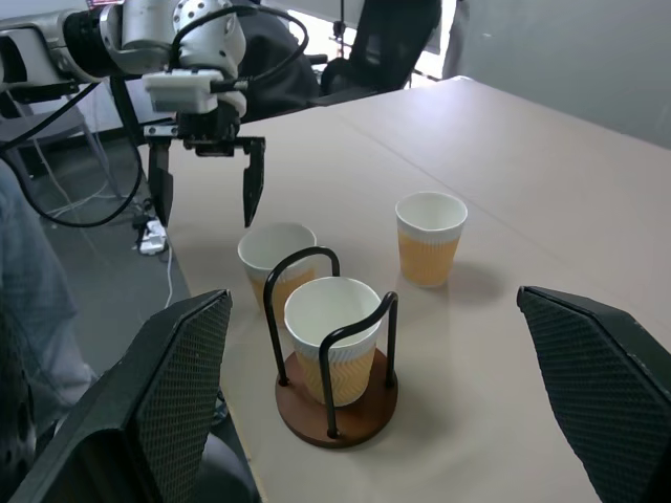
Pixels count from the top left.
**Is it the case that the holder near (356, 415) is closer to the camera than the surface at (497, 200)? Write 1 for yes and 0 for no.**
1

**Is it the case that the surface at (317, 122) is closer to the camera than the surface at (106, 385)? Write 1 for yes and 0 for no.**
0

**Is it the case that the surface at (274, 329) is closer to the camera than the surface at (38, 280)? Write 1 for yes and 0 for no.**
1

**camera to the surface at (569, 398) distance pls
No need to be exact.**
Looks like 8 cm.

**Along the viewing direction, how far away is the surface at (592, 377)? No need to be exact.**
Depth: 8 cm.

